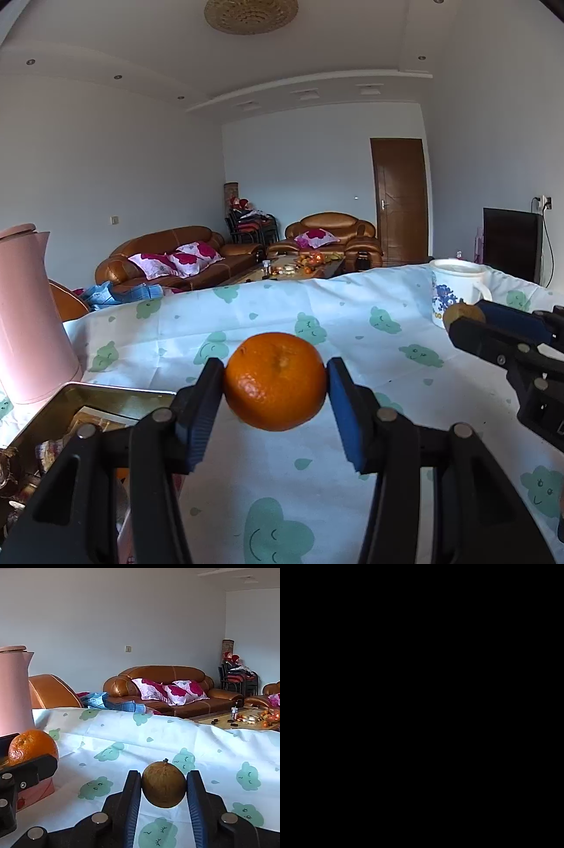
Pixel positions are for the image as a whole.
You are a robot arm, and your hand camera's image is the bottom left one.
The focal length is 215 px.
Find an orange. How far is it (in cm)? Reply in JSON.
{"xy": [33, 746], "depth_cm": 14.7}
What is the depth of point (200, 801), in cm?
8.7
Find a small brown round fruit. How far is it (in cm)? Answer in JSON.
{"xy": [164, 784], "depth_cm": 11.4}
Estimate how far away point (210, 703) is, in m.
3.005
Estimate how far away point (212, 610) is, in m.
4.039
